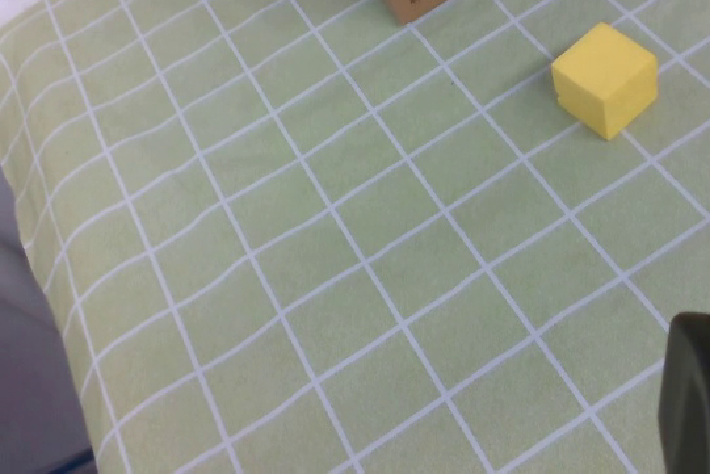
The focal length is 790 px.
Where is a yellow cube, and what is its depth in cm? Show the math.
Location: (605, 76)
Edges: (572, 113), (639, 46)
Size in pixels = √((639 − 572)² + (113 − 46)²) = 95 px
Real size ≈ 4.7 cm
Distance from the camera = focal length × real size ÷ size in pixels = 790 × 4.7 ÷ 95 = 39.1 cm
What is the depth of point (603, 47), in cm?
38.8
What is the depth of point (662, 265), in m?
0.362
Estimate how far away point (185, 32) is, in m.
0.524
